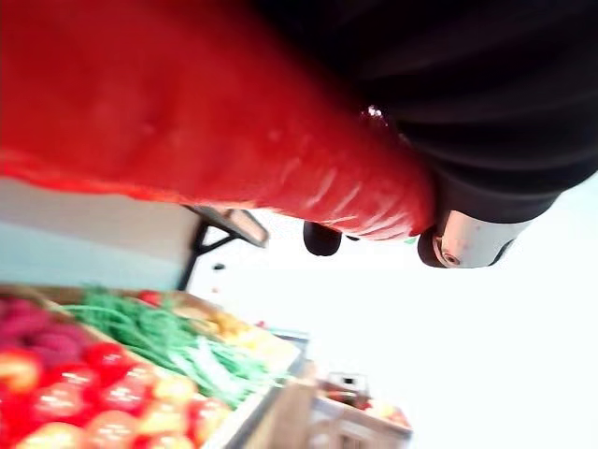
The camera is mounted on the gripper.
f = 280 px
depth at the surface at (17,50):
4.1 centimeters
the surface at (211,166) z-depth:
8.6 centimeters
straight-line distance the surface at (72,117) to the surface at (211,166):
3.4 centimeters
